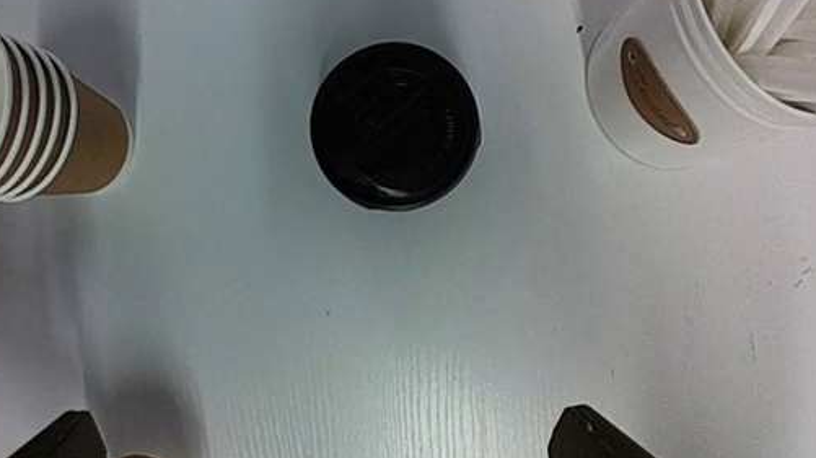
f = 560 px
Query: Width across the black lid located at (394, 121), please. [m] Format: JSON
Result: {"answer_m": 0.087}
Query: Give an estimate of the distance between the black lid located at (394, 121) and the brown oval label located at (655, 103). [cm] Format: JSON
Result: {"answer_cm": 13.1}
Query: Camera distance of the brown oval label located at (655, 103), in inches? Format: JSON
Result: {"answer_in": 9.0}
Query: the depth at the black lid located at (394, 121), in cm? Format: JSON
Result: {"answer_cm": 28.6}
